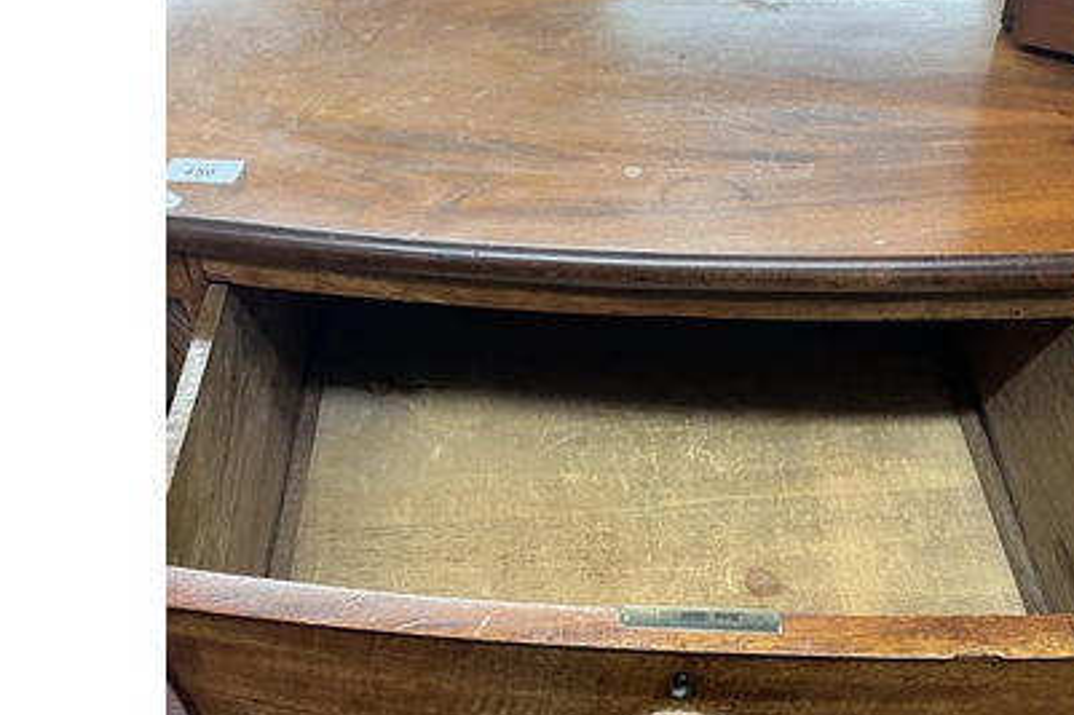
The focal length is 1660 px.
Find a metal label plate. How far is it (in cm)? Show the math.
Position in the image: (697, 619)
Endpoints: (620, 617), (780, 622)
Size in the image = sqrt((780 - 620)^2 + (622 - 617)^2) = 160 px
Real size: about 7.0 cm
Distance from the camera = focal length * real size / size in the image = 1660 * 7.0 / 160 = 72.6 cm
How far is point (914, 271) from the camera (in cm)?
85.1
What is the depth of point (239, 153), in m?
0.896
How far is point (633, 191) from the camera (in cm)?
88.0
